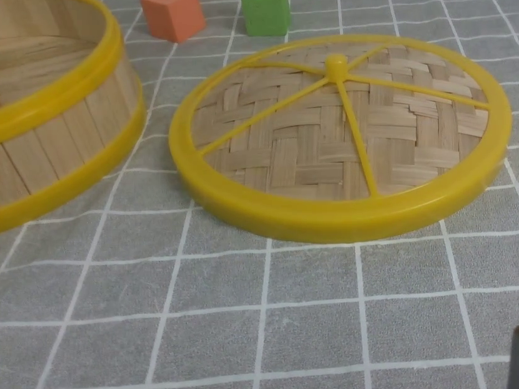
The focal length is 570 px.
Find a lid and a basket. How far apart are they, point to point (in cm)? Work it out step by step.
Lid: pixel (329, 138), depth ≈ 33.8 cm
Basket: pixel (36, 151), depth ≈ 32.4 cm
Gap across the image ≈ 16.7 cm
Depth gap = 33.8 − 32.4 = 1.4 cm
Distance = √(gap across the image² + depth gap²) = √(16.7² + 1.4²) = 16.8 cm
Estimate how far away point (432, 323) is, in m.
0.270
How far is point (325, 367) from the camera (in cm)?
25.7
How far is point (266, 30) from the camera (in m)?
0.498
